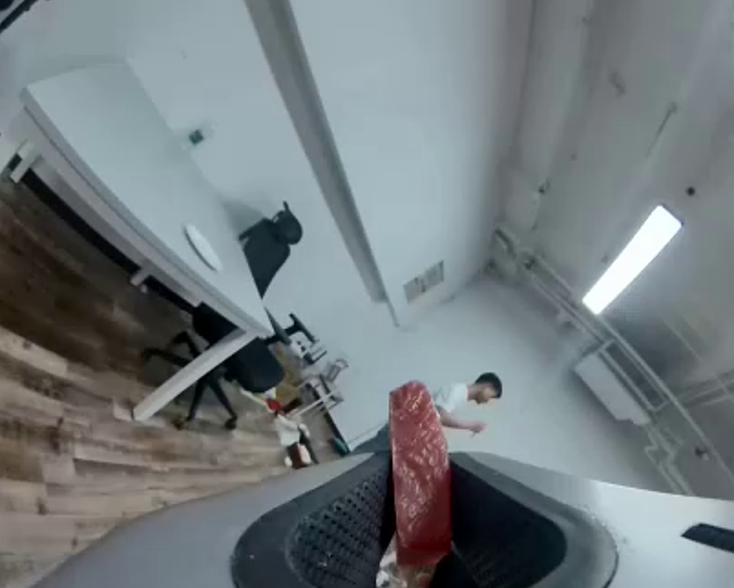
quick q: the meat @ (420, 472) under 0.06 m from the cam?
No

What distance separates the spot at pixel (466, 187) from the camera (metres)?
Approximately 2.32 m

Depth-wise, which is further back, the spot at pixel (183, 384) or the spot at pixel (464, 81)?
The spot at pixel (464, 81)

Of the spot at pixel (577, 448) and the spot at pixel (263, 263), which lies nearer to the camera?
The spot at pixel (263, 263)

